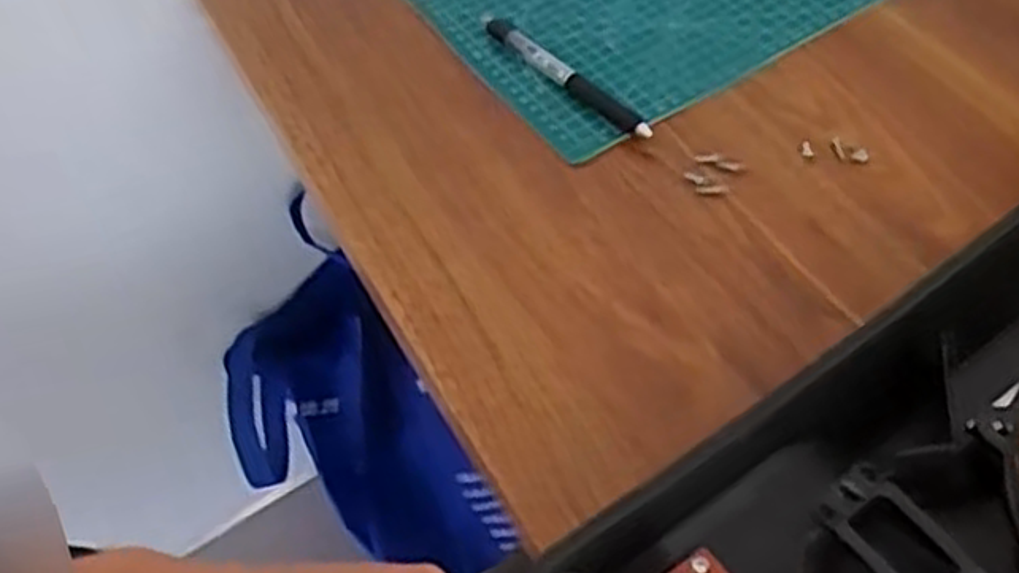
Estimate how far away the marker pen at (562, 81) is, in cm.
60.1
